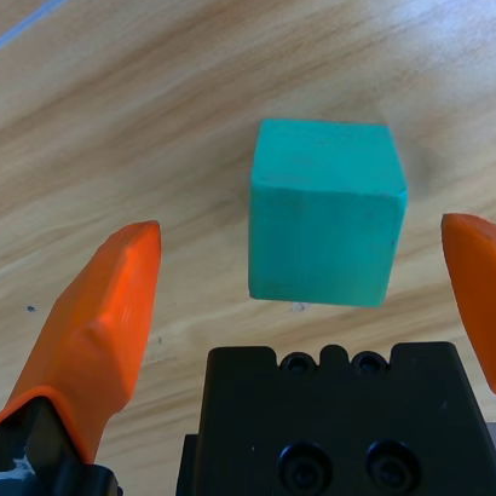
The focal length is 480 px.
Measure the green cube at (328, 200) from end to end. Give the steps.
True size ≈ 5.5 cm
Edge pixels: (322, 303), (334, 122)
Apparent size = √((334 - 322)² + (303 - 122)²) = 181 px
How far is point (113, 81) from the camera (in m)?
0.147
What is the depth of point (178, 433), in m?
0.263
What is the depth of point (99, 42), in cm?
14.0
